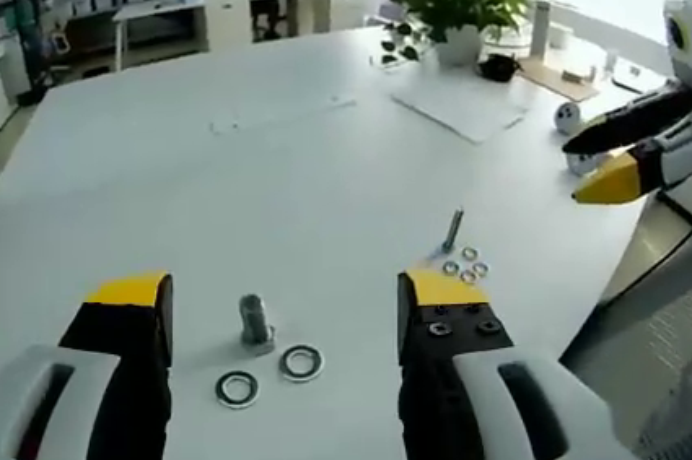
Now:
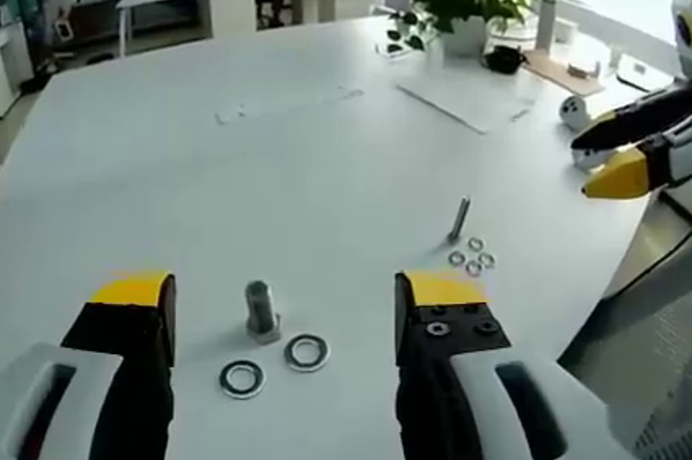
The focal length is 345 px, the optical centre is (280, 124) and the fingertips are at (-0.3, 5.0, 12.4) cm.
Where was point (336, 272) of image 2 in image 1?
[329, 283]
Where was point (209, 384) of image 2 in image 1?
[205, 394]
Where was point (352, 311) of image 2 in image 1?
[347, 321]
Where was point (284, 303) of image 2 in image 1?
[277, 315]
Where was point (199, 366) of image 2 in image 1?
[195, 376]
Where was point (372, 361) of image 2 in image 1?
[369, 367]
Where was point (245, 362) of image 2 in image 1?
[240, 373]
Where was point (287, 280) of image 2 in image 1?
[281, 292]
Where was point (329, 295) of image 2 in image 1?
[323, 306]
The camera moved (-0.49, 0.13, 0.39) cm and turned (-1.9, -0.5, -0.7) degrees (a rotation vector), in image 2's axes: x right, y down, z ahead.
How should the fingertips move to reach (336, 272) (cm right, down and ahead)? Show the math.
Same point in image 1: (329, 283)
Lens distortion: too large to triangulate
Depth by eye ≈ 31.8 cm
Right of the camera ≈ 5.6 cm
Down from the camera ≈ 14.7 cm
From the fingertips = (right, down, depth) - fingertips = (5.6, 14.7, 31.8) - (-0.3, 5.0, 12.4) = (5.9, 9.7, 19.4) cm
Between the fingers? no
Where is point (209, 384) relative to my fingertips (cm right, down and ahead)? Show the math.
Same point in image 1: (205, 394)
Lens distortion: too large to triangulate
Depth by eye ≈ 21.6 cm
Right of the camera ≈ -5.7 cm
Down from the camera ≈ 21.0 cm
From the fingertips = (right, down, depth) - fingertips = (-5.7, 21.0, 21.6) - (-0.3, 5.0, 12.4) = (-5.4, 16.0, 9.2) cm
Between the fingers? no
